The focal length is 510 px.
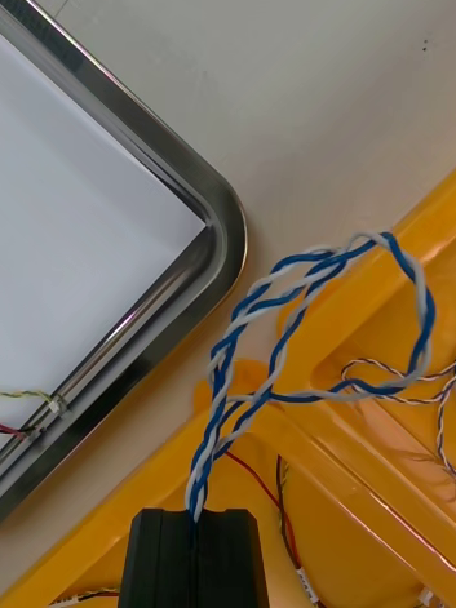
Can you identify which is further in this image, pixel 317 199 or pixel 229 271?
pixel 317 199

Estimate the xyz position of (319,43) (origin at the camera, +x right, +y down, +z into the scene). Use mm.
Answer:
(43, -122, 233)

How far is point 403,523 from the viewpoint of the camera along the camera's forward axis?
0.734 feet

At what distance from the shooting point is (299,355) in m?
0.202

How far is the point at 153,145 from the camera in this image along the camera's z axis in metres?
0.213

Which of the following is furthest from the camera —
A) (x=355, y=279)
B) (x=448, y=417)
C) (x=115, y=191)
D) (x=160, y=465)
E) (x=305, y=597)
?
(x=305, y=597)

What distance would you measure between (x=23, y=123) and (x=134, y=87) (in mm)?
58

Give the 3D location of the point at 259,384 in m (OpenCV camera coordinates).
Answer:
(0.015, 0.040, 0.261)

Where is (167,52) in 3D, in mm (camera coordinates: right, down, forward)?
(-29, -119, 234)

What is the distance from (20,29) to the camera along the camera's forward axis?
0.673 ft

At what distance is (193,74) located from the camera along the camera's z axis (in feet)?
0.776

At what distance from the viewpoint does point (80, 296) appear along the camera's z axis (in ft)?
0.862

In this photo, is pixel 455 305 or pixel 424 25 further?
pixel 455 305

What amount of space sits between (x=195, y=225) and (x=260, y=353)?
0.250 feet

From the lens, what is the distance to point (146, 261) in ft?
0.844

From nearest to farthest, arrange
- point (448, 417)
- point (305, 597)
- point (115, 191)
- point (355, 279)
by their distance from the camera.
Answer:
point (355, 279), point (115, 191), point (448, 417), point (305, 597)

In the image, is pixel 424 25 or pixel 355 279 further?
pixel 424 25

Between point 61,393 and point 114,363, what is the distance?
0.043 m

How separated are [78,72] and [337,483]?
0.203 metres

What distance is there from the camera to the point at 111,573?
310mm

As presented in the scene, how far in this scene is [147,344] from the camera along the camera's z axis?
24.0cm

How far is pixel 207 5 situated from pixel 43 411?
22.5 cm

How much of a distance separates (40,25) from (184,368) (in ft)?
0.581
